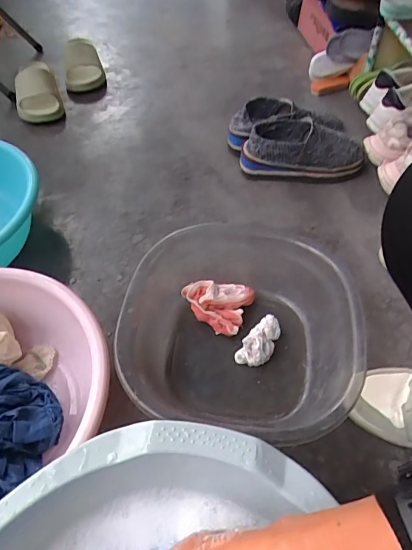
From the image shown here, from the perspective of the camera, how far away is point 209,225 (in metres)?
0.61

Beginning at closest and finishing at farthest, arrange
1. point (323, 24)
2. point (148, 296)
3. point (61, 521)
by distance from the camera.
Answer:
point (61, 521)
point (148, 296)
point (323, 24)

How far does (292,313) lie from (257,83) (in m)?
0.67

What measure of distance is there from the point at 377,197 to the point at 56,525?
2.363 feet

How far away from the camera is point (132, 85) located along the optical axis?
1.08m

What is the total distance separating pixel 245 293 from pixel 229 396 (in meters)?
0.15

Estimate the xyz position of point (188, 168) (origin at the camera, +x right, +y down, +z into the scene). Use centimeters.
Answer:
(-3.5, -21.5, 83.7)

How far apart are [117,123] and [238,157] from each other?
0.29m

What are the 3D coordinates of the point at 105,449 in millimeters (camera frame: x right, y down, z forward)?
(-85, 148, 350)

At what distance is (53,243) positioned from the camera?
712 millimetres

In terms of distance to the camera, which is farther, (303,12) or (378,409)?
(303,12)

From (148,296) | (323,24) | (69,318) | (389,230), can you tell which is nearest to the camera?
(389,230)

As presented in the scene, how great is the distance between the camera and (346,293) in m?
0.54

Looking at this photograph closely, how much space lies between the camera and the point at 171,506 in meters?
0.40

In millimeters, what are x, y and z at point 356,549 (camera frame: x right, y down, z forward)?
(90, 165, 248)

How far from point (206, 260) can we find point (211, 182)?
23.7cm

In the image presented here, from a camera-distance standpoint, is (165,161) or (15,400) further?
(165,161)

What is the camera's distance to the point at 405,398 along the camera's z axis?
1.652 feet

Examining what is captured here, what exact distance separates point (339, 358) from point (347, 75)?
0.85 metres

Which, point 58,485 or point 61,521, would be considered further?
point 61,521

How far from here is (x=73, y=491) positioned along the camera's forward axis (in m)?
0.35

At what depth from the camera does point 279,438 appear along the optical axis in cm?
42.1

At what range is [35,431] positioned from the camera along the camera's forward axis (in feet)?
1.52
